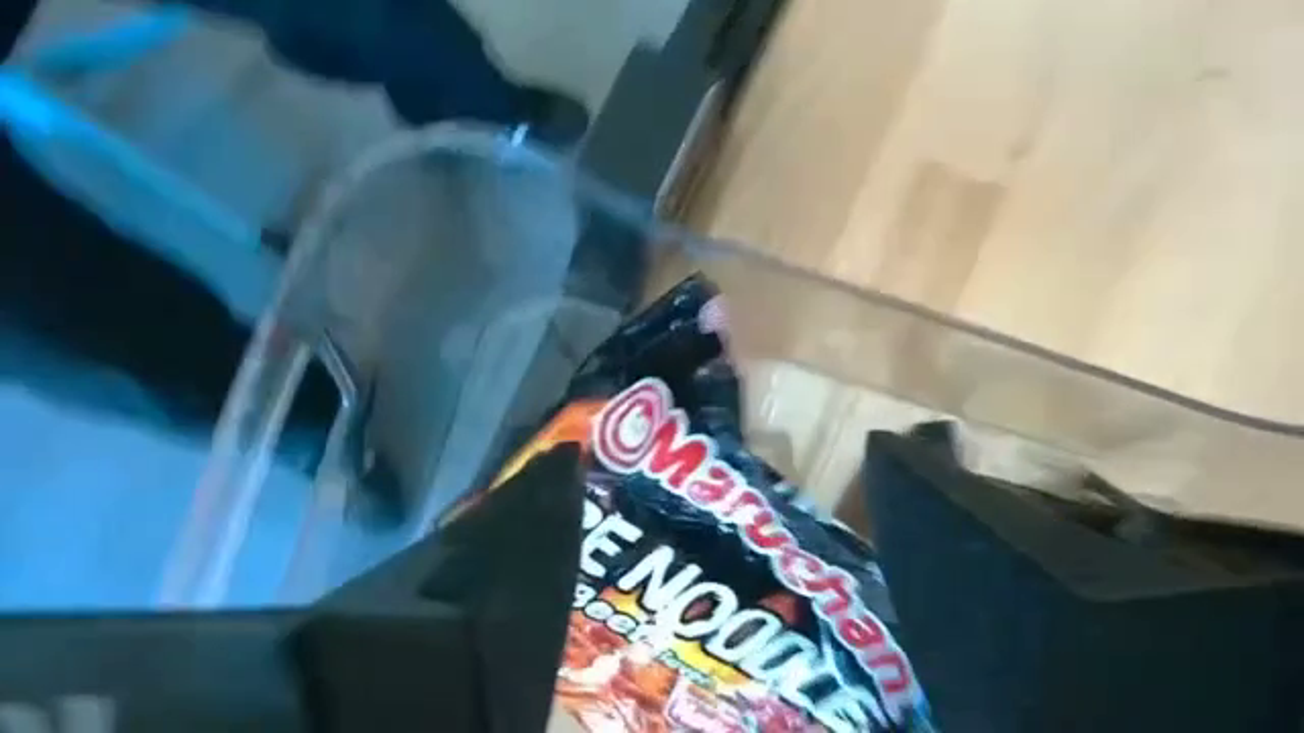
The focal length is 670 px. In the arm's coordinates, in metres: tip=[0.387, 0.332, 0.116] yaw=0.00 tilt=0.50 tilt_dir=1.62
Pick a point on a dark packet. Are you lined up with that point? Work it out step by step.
Dark packet: at (701, 591)
Going straight down, the gripper lands at: (701, 477)
Gap right in the image ≈ 0.000 m
Gap up in the image ≈ -0.025 m
Image right, in the arm's axes = (cos(yaw), sin(yaw)) = (cos(0.00), sin(0.00)) = (1.000, 0.000)
Image up, in the arm's axes = (-sin(yaw), cos(yaw)) = (0.000, 1.000)
Move = gap right · image right + gap up · image up = 0.000 · (1.000, 0.000) + (-0.025) · (0.000, 1.000) = (0.000, -0.025) m
New position = tip + move = (0.387, 0.332) + (0.000, -0.025) = (0.387, 0.307) m
Length of the move = √(0.000² + (-0.025)²) = 0.025 m
Lined up (within 0.02 m)? 0.025 ≥ 0.02, so no
